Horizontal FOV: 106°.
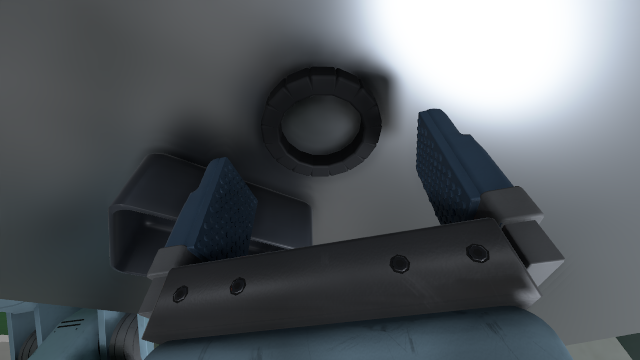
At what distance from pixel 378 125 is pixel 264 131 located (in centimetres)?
6.2

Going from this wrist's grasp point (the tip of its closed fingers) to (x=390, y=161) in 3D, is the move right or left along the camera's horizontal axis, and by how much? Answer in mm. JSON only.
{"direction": "right", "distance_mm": 45}

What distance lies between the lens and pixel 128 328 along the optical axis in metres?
0.618

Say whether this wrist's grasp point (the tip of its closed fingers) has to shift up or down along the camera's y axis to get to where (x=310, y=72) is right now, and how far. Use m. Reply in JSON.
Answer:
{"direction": "up", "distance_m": 0.042}

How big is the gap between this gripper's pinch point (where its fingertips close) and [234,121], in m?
0.058

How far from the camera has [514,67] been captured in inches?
4.85

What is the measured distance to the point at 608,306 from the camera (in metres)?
0.431

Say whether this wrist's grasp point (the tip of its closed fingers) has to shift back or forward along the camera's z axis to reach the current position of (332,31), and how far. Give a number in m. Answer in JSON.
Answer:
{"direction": "back", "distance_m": 0.022}

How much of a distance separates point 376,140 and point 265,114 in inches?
2.46

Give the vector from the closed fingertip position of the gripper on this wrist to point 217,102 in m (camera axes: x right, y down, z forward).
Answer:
(-0.058, -0.033, 0.001)

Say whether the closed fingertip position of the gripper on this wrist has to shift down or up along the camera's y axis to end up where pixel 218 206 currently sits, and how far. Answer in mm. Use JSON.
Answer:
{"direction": "down", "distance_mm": 21}

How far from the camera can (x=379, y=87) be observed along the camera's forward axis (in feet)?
0.422

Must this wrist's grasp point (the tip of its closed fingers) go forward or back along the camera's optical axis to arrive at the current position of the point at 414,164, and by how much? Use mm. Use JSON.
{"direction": "forward", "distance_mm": 38}

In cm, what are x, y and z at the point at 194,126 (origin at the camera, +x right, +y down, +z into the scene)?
(-7.3, -3.1, 14.2)

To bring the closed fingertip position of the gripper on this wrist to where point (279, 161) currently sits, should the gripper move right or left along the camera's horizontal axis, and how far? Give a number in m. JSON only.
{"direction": "left", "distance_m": 0.027}

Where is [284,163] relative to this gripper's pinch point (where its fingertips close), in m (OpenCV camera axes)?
(-0.025, -0.001, 0.018)

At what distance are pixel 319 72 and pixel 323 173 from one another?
0.205 ft

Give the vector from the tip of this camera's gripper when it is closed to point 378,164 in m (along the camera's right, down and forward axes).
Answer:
(0.037, -0.002, 0.037)

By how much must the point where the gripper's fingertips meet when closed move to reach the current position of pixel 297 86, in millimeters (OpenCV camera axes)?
(-13, -35, -17)

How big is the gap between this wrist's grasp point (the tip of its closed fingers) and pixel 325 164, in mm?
22
